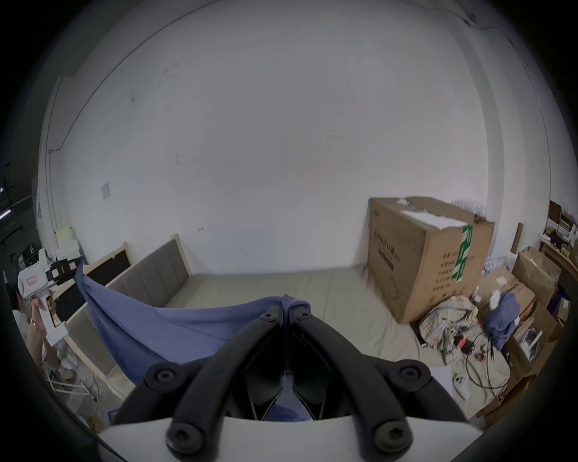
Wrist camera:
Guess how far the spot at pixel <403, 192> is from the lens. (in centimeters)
97.8 centimeters.

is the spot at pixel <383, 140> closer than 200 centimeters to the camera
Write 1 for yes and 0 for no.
1

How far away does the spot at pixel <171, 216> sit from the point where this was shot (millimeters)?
1188 millimeters.

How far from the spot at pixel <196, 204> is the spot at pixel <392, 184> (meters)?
1.380 meters.

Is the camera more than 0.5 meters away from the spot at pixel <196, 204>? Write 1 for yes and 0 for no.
1

